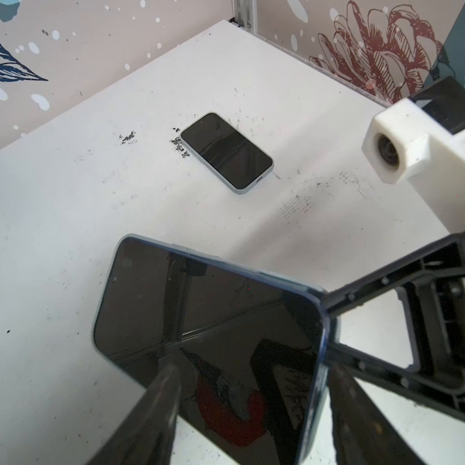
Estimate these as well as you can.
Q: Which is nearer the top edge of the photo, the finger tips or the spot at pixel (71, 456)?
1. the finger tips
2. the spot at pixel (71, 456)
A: 1
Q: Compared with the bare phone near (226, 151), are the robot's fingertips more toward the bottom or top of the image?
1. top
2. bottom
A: 2
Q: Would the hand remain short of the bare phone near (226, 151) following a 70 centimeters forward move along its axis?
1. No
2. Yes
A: 1
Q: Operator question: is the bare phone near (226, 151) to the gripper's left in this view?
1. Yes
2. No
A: 1
